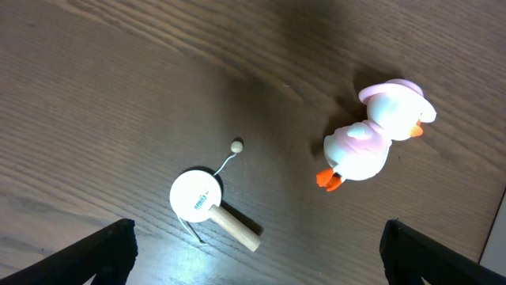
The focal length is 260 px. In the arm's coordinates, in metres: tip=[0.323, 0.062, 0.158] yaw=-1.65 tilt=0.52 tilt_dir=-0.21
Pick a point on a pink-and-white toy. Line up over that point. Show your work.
Pink-and-white toy: pixel (357, 146)
Where the gripper would land: (241, 185)
Error right in the image ~ 0.098 m
Error up in the image ~ 0.040 m
Image right, in the arm's axes = (cos(yaw), sin(yaw)) = (cos(-1.65), sin(-1.65)) = (-0.079, -0.997)
Image up, in the arm's axes = (-sin(yaw), cos(yaw)) = (0.997, -0.079)
Move = error right * image right + error up * image up = 0.098 * (-0.079, -0.997) + 0.040 * (0.997, -0.079) = (0.032, -0.101) m
New position = tip + move = (0.323, 0.062) + (0.032, -0.101) = (0.355, -0.039) m
Distance to move = sqrt(0.032**2 + (-0.101)**2) = 0.106 m
Lined up already (within 0.02 m)? 0.106 >= 0.02, so no
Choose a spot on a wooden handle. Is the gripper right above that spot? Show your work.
Wooden handle: pixel (224, 218)
Where the gripper would land: (241, 185)
Error right in the image ~ -0.017 m
Error up in the image ~ -0.030 m
Image right, in the arm's axes = (cos(yaw), sin(yaw)) = (cos(-1.65), sin(-1.65)) = (-0.079, -0.997)
Image up, in the arm's axes = (-sin(yaw), cos(yaw)) = (0.997, -0.079)
Move = error right * image right + error up * image up = -0.017 * (-0.079, -0.997) + (-0.030) * (0.997, -0.079) = (-0.029, 0.019) m
New position = tip + move = (0.323, 0.062) + (-0.029, 0.019) = (0.294, 0.081) m
Distance to move = sqrt((-0.029)**2 + 0.019**2) = 0.035 m
Lined up (within 0.02 m)? 0.035 >= 0.02, so no
